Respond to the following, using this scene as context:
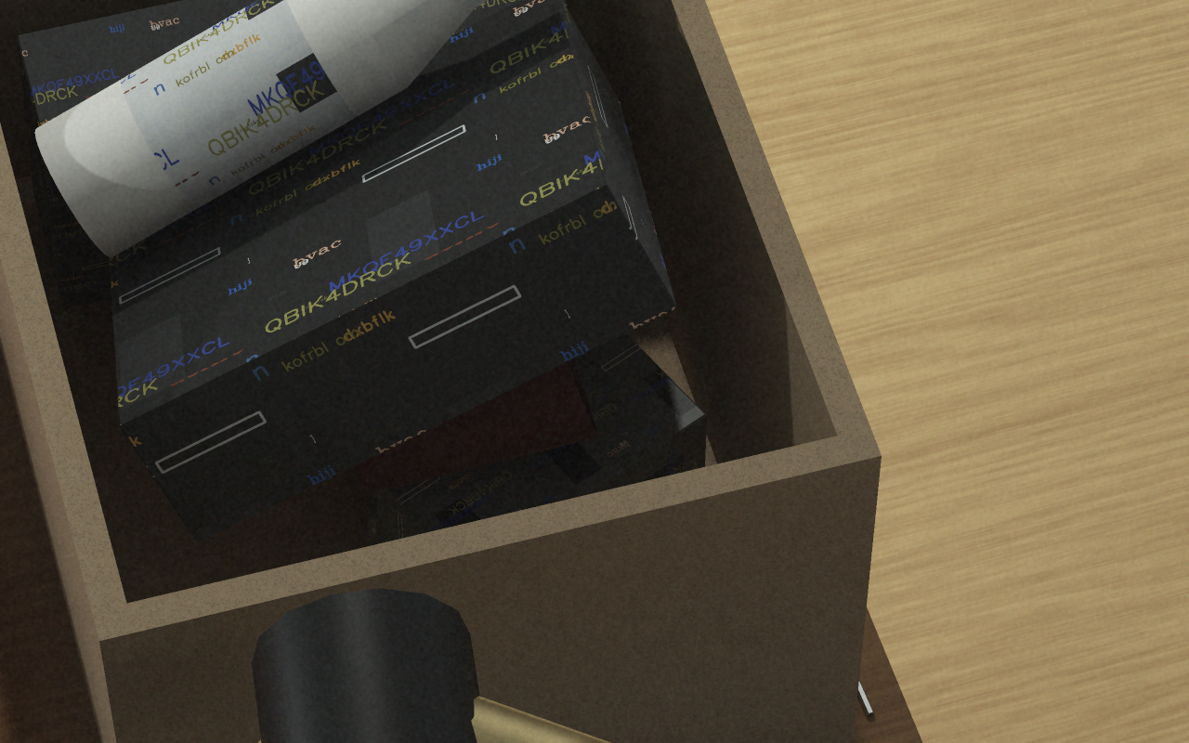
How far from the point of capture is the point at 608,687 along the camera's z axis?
5.721 ft

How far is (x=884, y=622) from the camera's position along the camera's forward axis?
9.288ft

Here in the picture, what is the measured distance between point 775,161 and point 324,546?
3.920 feet

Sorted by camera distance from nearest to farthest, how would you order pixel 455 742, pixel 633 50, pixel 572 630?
pixel 455 742, pixel 572 630, pixel 633 50

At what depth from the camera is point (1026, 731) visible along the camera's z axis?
278.5cm

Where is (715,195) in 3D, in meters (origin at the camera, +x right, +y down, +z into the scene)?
(0.049, -0.071, 1.790)

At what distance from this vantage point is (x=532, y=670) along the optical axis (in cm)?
171.6

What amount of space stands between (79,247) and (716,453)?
0.948ft

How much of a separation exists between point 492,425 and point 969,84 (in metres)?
1.355

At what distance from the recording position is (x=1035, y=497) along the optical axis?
2886 mm

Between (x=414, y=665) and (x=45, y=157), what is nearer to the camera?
(x=414, y=665)

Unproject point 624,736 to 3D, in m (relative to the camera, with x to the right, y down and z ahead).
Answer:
(0.012, 0.147, 1.779)

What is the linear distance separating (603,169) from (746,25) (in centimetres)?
145.1

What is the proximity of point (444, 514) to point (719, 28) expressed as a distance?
1.339 meters

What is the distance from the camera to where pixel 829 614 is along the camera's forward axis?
1.746m

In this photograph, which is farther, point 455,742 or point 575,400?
point 575,400

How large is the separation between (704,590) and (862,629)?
0.089m

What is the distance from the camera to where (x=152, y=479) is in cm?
191.5

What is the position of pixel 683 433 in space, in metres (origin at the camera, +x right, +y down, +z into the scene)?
(0.037, 0.026, 1.842)

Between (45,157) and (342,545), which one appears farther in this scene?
(342,545)

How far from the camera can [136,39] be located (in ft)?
5.992

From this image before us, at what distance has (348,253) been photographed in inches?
67.51

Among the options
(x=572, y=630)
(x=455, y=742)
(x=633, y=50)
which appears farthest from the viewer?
(x=633, y=50)
